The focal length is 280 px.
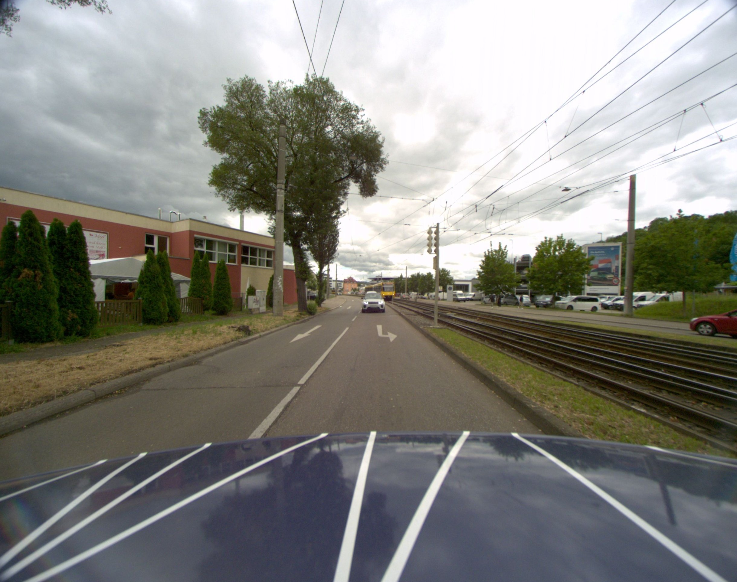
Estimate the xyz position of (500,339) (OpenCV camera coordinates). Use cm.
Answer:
(467, 172, 964)

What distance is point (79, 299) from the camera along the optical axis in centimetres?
838

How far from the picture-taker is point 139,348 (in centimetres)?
746

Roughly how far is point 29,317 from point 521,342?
14.6 meters

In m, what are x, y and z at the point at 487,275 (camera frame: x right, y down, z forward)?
(18.07, -2.35, 41.32)

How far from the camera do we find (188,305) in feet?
47.4

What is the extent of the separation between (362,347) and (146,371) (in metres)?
5.33

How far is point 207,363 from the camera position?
705 centimetres

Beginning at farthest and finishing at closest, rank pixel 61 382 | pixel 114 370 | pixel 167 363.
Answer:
pixel 167 363
pixel 114 370
pixel 61 382

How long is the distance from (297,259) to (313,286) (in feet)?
115

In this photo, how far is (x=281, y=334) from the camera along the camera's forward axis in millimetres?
11851

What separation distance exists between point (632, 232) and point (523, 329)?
676 inches

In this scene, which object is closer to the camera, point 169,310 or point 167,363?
point 167,363

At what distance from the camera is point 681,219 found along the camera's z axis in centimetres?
1913

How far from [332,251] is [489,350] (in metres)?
19.6

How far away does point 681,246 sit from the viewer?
1919 cm

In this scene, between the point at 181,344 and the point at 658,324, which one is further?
the point at 658,324

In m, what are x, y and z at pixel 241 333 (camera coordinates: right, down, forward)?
(-4.42, 1.50, 9.67)

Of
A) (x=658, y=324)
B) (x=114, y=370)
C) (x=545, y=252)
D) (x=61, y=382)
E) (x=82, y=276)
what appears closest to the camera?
(x=61, y=382)

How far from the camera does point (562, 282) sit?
2957 centimetres

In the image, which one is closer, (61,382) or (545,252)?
(61,382)

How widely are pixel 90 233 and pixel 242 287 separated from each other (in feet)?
33.8

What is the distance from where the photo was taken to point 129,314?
10.6 m
